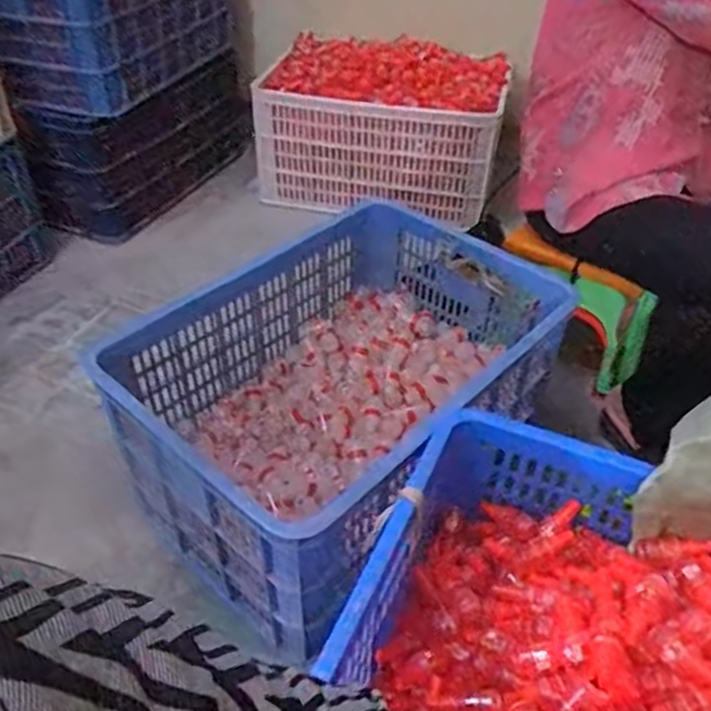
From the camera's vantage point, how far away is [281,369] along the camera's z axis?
1178mm

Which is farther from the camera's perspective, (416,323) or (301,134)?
(301,134)

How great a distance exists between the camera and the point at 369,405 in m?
1.116

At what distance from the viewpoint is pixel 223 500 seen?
778 millimetres

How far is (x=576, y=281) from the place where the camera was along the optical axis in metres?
1.143

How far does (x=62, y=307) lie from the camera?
1543mm

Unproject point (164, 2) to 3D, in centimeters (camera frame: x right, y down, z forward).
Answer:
(-33.2, -61.4, 117.2)

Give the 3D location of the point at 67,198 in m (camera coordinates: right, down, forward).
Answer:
(-0.712, -0.389, 1.669)

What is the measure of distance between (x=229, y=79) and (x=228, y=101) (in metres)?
0.050

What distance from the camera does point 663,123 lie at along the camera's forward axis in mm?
1005

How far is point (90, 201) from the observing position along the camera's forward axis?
5.813 feet

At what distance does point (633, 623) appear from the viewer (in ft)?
2.210

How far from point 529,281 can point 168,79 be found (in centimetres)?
94.4

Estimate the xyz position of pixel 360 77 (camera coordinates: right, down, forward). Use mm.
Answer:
(12, -677, 1641)

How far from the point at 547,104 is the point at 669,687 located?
0.848 metres

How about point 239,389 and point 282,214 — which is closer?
point 239,389

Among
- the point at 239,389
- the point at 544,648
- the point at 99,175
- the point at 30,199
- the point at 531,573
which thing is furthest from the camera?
the point at 99,175

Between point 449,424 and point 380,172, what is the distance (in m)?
0.996

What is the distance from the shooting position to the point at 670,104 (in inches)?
39.38

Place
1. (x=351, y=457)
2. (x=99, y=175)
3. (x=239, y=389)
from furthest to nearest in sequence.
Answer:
(x=99, y=175) > (x=239, y=389) > (x=351, y=457)

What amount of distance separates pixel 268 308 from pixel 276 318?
0.093 feet

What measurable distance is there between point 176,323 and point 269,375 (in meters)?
0.216

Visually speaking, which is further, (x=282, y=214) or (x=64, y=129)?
(x=282, y=214)
